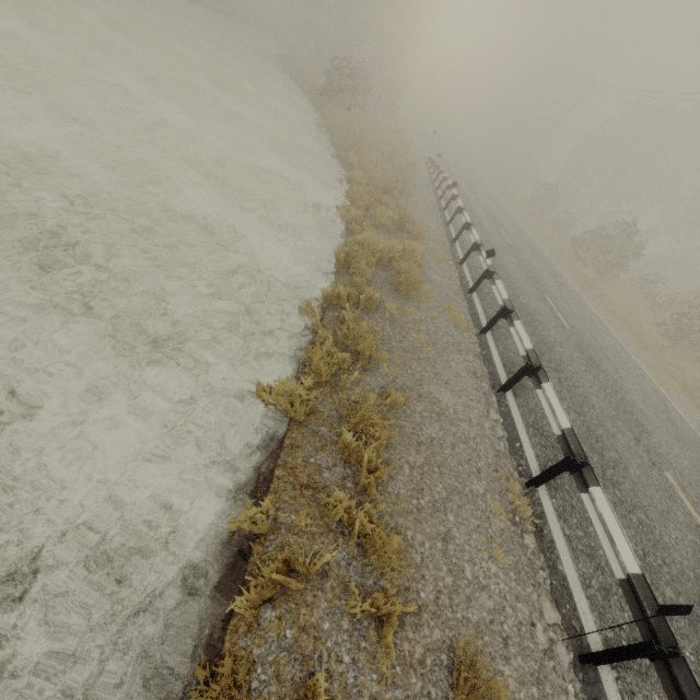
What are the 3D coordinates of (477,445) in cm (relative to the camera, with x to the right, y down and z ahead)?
(200, 150, 550)

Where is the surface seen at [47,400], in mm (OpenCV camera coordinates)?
(-3257, 548, 3770)

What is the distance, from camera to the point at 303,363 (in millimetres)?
5441

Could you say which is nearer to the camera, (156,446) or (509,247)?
(156,446)

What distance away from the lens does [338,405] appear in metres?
4.86

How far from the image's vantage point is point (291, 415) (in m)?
4.30

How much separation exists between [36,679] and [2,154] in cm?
830

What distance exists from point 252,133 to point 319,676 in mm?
16171

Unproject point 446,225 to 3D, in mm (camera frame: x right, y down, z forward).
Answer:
(4049, -5193, 14641)

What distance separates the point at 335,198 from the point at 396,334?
732 cm

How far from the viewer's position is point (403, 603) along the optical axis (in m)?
3.35

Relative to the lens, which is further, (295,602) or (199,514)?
(199,514)

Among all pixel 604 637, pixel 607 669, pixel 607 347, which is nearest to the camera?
pixel 607 669

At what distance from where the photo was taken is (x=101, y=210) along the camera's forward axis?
6531 mm

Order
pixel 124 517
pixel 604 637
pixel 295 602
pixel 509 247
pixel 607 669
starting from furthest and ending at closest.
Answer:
pixel 509 247, pixel 604 637, pixel 607 669, pixel 124 517, pixel 295 602

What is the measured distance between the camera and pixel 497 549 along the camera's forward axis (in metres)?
4.27

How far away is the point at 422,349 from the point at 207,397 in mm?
4048

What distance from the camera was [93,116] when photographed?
30.0ft

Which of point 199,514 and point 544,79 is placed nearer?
point 199,514

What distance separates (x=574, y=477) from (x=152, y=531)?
17.2 ft
